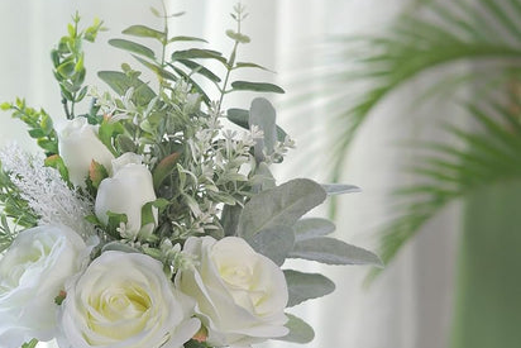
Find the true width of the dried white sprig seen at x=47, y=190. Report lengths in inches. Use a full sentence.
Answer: The true width of the dried white sprig seen at x=47, y=190 is 1.0 inches.
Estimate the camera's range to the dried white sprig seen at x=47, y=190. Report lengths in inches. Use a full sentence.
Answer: The distance between the lens and the dried white sprig seen at x=47, y=190 is 43.4 inches.
